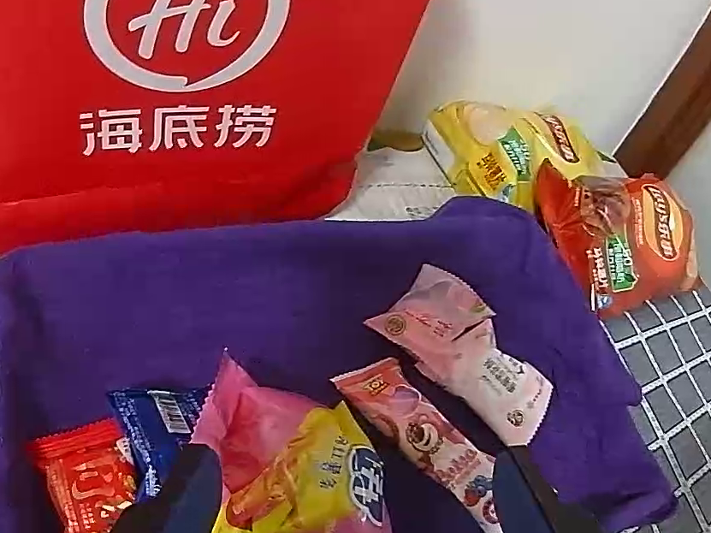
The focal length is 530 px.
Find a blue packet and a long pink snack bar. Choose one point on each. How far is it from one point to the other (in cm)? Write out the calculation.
Blue packet: at (159, 418), depth ≈ 22.0 cm
Long pink snack bar: at (430, 441), depth ≈ 24.8 cm
Gap across the image ≈ 12.4 cm
Depth gap = 24.8 - 22.0 = 2.8 cm
Distance = sqrt(gap across the image^2 + depth gap^2) = sqrt(12.4^2 + 2.8^2) = 12.7 cm
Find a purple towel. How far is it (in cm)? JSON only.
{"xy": [59, 322], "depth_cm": 23.4}
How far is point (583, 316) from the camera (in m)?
0.317
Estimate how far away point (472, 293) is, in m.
0.311
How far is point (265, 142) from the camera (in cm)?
25.6
